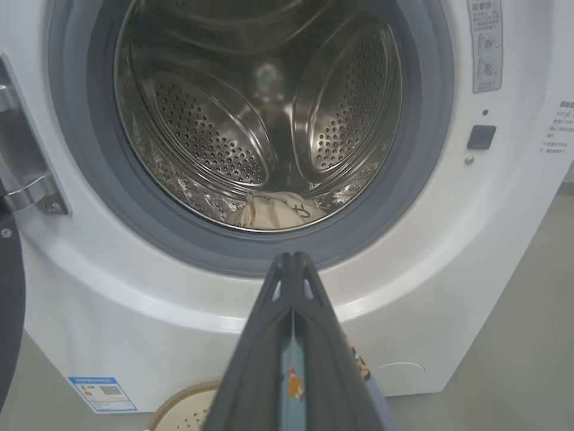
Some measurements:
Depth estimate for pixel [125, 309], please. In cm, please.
32.7 cm.
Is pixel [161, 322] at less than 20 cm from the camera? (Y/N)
N.
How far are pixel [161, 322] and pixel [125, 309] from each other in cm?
4.1 cm.
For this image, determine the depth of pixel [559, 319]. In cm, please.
60.8 cm.
